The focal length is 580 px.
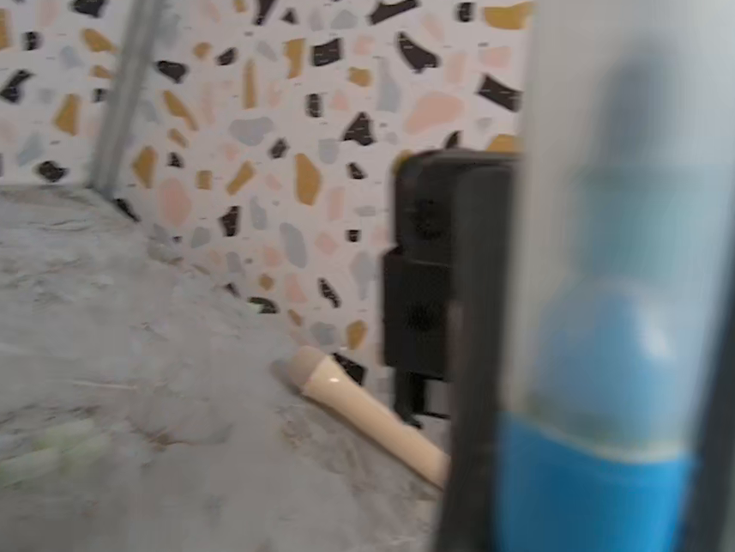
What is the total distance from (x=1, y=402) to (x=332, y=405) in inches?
11.82

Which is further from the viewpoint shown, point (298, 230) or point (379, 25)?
point (298, 230)

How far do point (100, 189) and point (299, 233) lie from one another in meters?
0.30

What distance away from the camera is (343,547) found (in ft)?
1.52

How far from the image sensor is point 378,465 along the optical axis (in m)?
0.59

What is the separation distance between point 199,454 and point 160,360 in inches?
4.71

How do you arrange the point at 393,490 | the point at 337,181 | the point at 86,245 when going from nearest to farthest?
1. the point at 393,490
2. the point at 86,245
3. the point at 337,181

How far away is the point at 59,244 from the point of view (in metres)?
0.66

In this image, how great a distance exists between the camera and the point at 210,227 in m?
0.84

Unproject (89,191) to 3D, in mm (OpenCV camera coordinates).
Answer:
(-370, -100, 814)

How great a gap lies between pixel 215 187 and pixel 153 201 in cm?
10.7

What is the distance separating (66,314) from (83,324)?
0.061 feet

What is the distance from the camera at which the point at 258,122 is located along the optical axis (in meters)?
0.79

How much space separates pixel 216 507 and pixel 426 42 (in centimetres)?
52.5

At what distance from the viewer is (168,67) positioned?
832 millimetres

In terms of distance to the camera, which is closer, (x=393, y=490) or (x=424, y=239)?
(x=424, y=239)

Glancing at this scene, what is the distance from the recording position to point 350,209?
0.76 m

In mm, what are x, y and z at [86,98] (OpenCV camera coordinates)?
(-364, -210, 804)

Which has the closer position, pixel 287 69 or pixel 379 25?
pixel 379 25

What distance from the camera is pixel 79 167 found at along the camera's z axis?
84.5 cm

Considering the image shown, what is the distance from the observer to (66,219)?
0.72 metres

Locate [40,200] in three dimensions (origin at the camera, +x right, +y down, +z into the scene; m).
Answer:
(-0.389, -0.080, 0.729)

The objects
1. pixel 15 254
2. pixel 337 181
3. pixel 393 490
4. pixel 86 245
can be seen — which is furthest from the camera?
pixel 337 181
